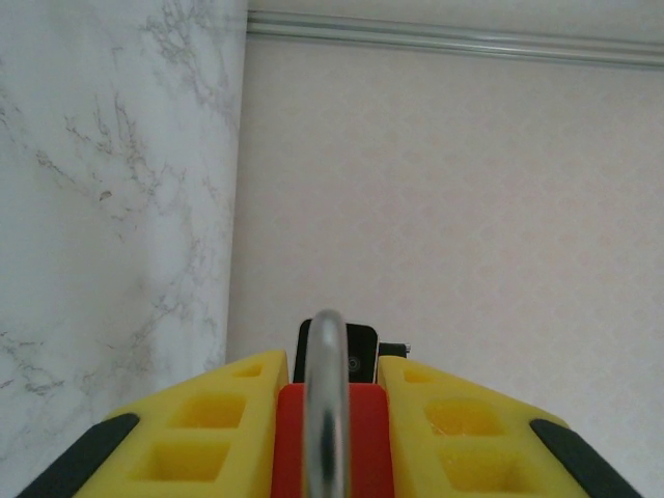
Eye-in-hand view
What is the distance between the camera and the padlock @ column 363, row 441?
7.2 centimeters
How far does pixel column 367, row 323 lie from the point of view of this shot?
72.6 centimeters
Q: distance between the padlock @ column 363, row 441 and pixel column 172, row 229?
33.4 centimeters
Quick one: how much further out is pixel column 219, row 276 than pixel column 147, row 80?
28.3 centimeters
Estimate how far pixel column 280, row 234 lies from pixel column 367, row 323 in the physical scene.
22.0 centimeters
What's the range from the camera to pixel column 172, row 229?
36.7 centimeters
Camera distance of pixel column 586, row 187?
75.3 centimeters
What's the depth to pixel column 280, row 234?
71.6 centimeters
